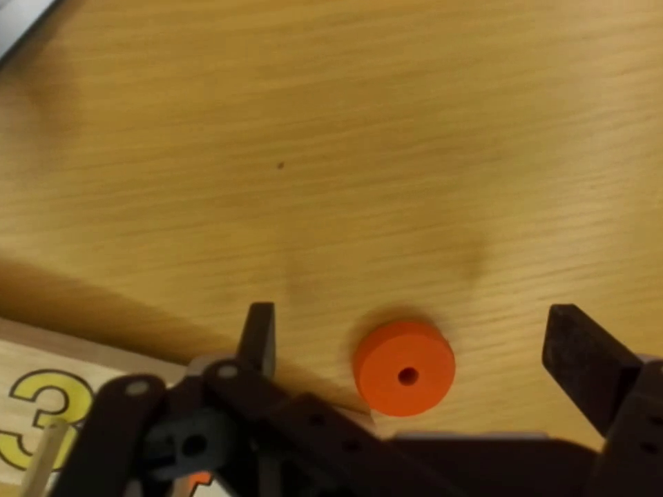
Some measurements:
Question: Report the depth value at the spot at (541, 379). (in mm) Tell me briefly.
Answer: Maybe 203 mm.

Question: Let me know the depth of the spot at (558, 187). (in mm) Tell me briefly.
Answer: Somewhere near 176 mm.

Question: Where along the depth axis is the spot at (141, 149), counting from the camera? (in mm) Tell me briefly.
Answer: I'd say 155 mm.

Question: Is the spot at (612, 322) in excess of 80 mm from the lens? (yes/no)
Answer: yes

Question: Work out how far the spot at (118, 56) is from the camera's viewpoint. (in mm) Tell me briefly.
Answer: Somewhere near 146 mm.

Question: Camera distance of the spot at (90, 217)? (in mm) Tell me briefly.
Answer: Approximately 160 mm.

